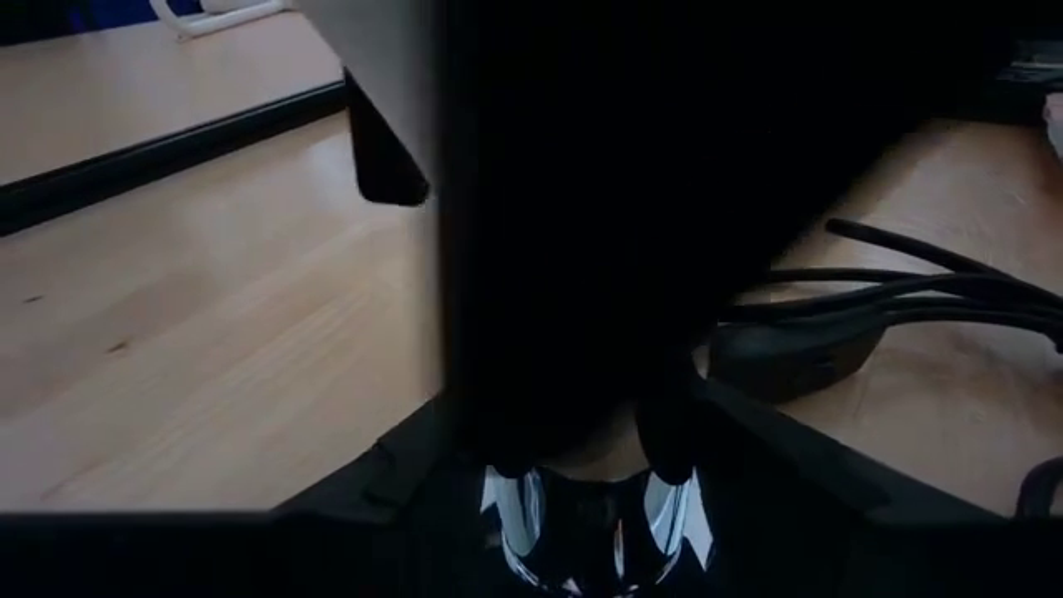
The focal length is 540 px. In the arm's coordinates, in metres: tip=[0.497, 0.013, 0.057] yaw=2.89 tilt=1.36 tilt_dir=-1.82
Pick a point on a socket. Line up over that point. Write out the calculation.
Socket: pixel (592, 524)
Going straight down, the gripper lands at: (573, 553)
Offset right in the image ≈ 0.001 m
Offset up in the image ≈ -0.020 m (as if seen from straight overhead; perspective puts the point's pixel above the landing spot)
Image right, in the arm's axes = (cos(yaw), sin(yaw)) = (cos(2.89), sin(2.89)) = (-0.969, 0.249)
Image up, in the arm's axes = (-sin(yaw), cos(yaw)) = (-0.249, -0.969)
Move = offset right × image right + offset up × image up = 0.001 × (-0.969, 0.249) + (-0.020) × (-0.249, -0.969) = (0.004, 0.020) m
Goal = tip + move = (0.497, 0.013) + (0.004, 0.020) = (0.501, 0.033) m
Distance to move = √(0.004² + 0.020²) = 0.02040 m
Lined up to begin with (within 0.02 m)? 0.02040 ≥ 0.02, so no
